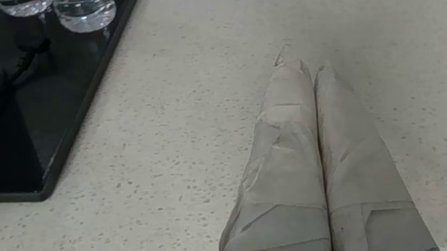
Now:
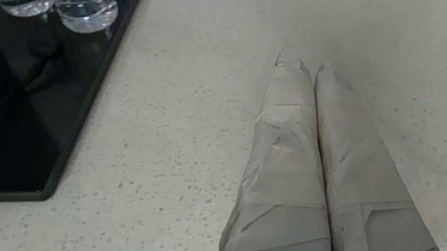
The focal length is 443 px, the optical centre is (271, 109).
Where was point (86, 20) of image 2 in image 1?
[84, 19]
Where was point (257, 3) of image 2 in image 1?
[256, 2]
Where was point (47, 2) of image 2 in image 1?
[45, 2]
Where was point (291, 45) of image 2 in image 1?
[290, 44]
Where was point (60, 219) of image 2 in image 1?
[59, 220]
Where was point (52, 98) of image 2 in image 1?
[50, 98]
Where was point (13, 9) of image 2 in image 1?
[10, 9]
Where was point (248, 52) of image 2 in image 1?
[247, 51]
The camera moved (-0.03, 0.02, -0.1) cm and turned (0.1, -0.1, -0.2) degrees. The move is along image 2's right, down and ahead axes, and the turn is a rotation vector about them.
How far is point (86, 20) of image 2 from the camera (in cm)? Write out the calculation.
Match in image 1: (84, 19)
Lens distortion: small
With the camera's turn undone = (84, 19) rotated by (-0.1, 0.1, 0.2) degrees = (85, 19)
Shift in x = 85 − 86 = -1 px, too small to triangulate
Estimated depth ≈ 49.5 cm
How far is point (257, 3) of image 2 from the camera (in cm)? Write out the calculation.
Match in image 1: (256, 2)
Lens distortion: small
With the camera's turn undone = (256, 2) rotated by (-0.1, 0.1, 0.2) degrees = (257, 3)
Shift in x = 257 − 257 = 0 px, too small to triangulate
Estimated depth ≈ 51.8 cm
